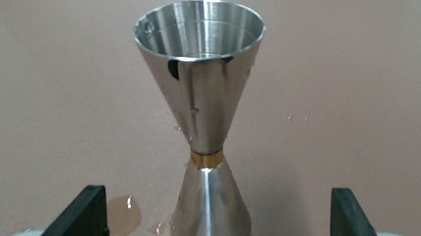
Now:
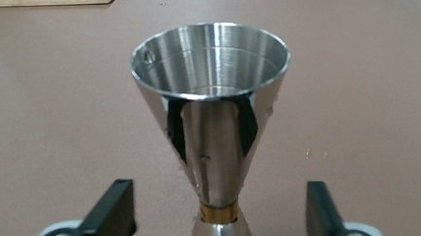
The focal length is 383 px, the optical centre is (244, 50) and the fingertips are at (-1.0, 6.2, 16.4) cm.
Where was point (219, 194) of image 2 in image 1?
[206, 142]
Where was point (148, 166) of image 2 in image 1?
[146, 126]
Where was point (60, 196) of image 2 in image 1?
[69, 149]
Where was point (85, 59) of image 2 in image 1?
[86, 29]
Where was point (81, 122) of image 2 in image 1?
[84, 86]
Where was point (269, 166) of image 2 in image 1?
[254, 128]
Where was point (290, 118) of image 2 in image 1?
[276, 87]
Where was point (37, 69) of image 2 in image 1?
[42, 38]
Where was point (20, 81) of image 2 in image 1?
[26, 48]
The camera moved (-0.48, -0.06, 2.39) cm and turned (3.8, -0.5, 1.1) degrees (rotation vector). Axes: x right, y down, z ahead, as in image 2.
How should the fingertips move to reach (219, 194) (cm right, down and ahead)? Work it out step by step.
Match in image 1: (206, 142)
Lens distortion: small
Corrected for the turn = (206, 142) rotated by (-3.8, 0.5, -1.1) degrees = (211, 170)
Shift in y = 170 − 194 = -24 px
Pixels from centre = 170 − 50 = 120 px
Depth = (focal length × move down − pixels from centre × move ahead) ÷ shift = (383 × (-0.06) − 120 × 2.39) ÷ (-24) = (-22.98 − 286.8) ÷ (-24) = -309.78 ÷ (-24) = 12.9 cm
Right of the camera = (x − centre x) × depth ÷ focal length = (219 − 244) × 12.9 ÷ 383 = -0.8 cm
Down from the camera = (y − centre y) × depth ÷ focal length = (194 − 50) × 12.9 ÷ 383 = 4.9 cm
From the fingertips = (right, down, depth) − fingertips = (-0.8, 4.9, 12.9) − (-1.0, 6.2, 16.4) = (0.2, -1.3, -3.5) cm
Between the fingers? maybe
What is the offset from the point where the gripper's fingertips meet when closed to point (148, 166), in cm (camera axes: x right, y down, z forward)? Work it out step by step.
Match in image 1: (146, 126)
Lens distortion: small
Corrected for the turn = (146, 126) rotated by (-3.8, 0.5, -1.1) degrees = (150, 154)
Shift in y = 154 − 166 = -12 px
Pixels from centre = 154 − 50 = 104 px
Depth = (focal length × move down − pixels from centre × move ahead) ÷ shift = (383 × (-0.06) − 104 × 2.39) ÷ (-12) = (-22.98 − 248.56) ÷ (-12) = -271.54 ÷ (-12) = 22.6 cm
Right of the camera ≈ -5.8 cm
Down from the camera ≈ 7.0 cm
From the fingertips = (right, down, depth) − fingertips = (-5.8, 7.0, 22.6) − (-1.0, 6.2, 16.4) = (-4.8, 0.8, 6.2) cm
Between the fingers? no
